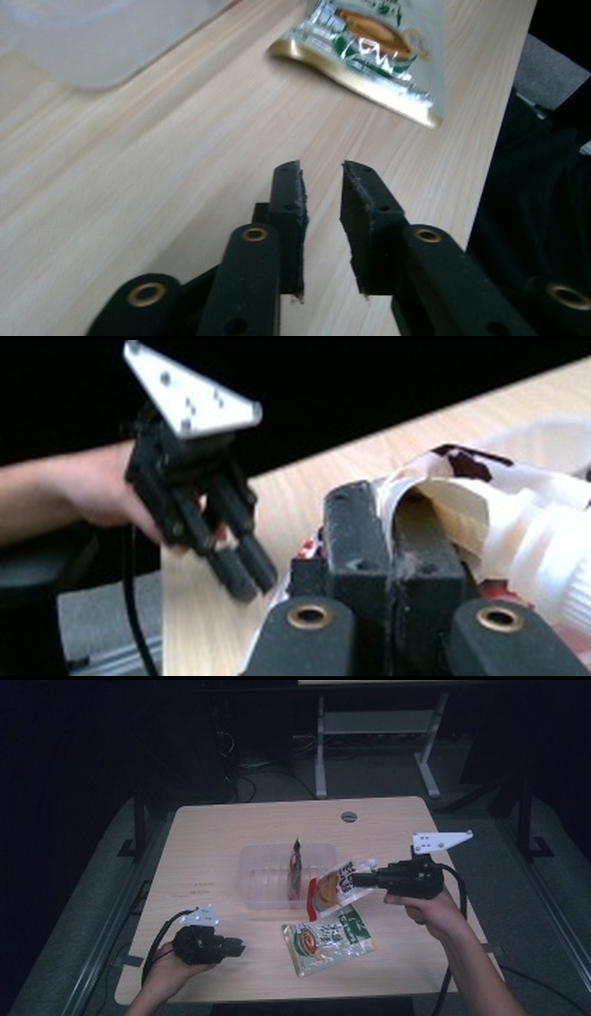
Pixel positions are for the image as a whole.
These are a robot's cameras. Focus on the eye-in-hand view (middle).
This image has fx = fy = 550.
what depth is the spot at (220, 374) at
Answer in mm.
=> Around 1166 millimetres
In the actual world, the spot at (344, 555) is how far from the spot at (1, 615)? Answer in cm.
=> Around 48.3 centimetres
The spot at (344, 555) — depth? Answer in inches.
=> Around 3.4 inches
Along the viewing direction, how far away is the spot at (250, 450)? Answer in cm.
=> Around 126.9 centimetres
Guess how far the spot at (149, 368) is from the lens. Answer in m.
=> Around 0.357 metres
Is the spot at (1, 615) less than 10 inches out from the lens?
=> No
